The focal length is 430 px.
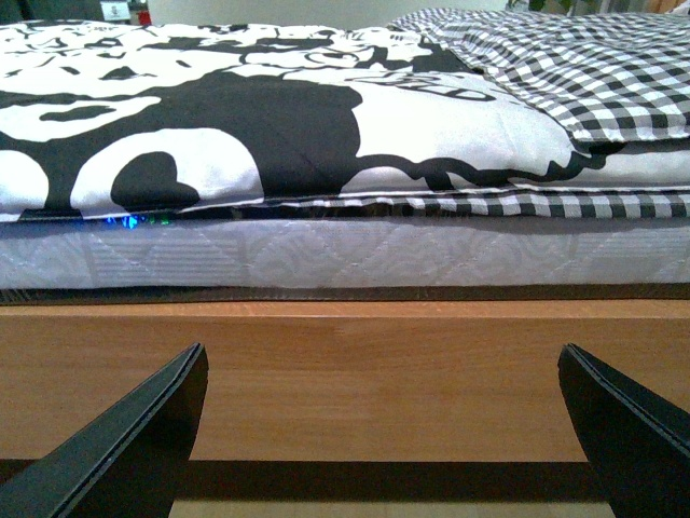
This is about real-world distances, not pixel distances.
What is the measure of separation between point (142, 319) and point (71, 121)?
151 millimetres

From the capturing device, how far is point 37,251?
0.907ft

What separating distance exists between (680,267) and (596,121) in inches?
4.66

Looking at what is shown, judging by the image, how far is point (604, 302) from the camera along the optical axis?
11.83 inches

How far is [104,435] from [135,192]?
0.702ft

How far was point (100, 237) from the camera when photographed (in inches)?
10.69

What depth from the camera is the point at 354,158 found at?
26.3cm

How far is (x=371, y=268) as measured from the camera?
0.962ft

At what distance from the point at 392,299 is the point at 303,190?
0.328 ft

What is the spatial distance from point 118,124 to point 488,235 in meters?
0.26

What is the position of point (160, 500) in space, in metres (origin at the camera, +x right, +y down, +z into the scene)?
(-0.033, 0.042, 0.076)

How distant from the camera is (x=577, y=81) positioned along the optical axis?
1.098ft

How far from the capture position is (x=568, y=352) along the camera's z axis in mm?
94

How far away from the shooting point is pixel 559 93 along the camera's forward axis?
13.24 inches

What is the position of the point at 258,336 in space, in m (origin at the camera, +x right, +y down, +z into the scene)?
(-0.058, 0.048, 0.287)

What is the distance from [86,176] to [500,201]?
25.3 centimetres

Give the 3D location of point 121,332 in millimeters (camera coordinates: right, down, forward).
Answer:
(-148, 46, 283)

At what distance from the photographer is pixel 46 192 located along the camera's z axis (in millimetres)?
252
